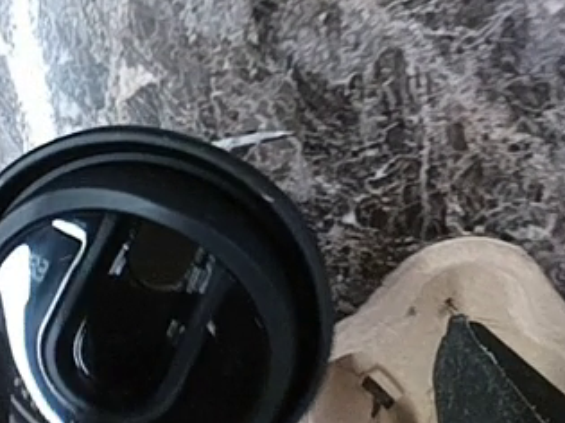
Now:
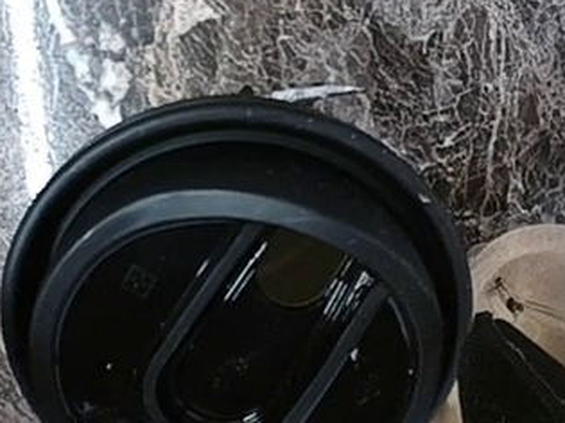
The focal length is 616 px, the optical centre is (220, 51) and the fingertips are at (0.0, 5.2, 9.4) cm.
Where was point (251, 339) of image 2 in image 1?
[132, 319]
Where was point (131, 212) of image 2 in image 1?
[24, 210]
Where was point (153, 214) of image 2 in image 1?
[39, 210]
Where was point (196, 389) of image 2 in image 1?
[90, 361]
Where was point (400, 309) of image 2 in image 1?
[239, 282]
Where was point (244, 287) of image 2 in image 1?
[120, 273]
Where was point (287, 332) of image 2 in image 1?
[161, 312]
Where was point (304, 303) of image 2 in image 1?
[170, 287]
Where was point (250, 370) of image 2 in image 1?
[133, 346]
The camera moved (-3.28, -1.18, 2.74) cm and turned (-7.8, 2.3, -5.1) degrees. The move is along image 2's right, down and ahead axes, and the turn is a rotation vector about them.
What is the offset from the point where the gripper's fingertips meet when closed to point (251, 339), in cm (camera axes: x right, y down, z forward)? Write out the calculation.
In image 1: (132, 319)
Lens distortion: too large to triangulate
Estimated depth ≈ 9.3 cm
Right of the camera ≈ 0.5 cm
Down from the camera ≈ 4.7 cm
Offset = (right, down, depth) − fingertips = (0.5, 4.7, 9.3) − (0.0, 5.2, 9.4) = (0.5, -0.5, -0.1) cm
If I closed now, would that point be between the fingertips? yes
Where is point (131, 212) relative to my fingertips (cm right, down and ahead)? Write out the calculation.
In image 1: (24, 210)
Lens distortion: too large to triangulate
Estimated depth ≈ 8.9 cm
Right of the camera = (x − centre x) × depth / focal length = (131 − 220) × 8.9 / 616 = -1.3 cm
Down from the camera = (y − centre y) × depth / focal length = (212 − 51) × 8.9 / 616 = 2.3 cm
Offset = (right, down, depth) − fingertips = (-1.3, 2.3, 8.9) − (0.0, 5.2, 9.4) = (-1.3, -2.9, -0.5) cm
If I closed now, would that point be between the fingertips? no
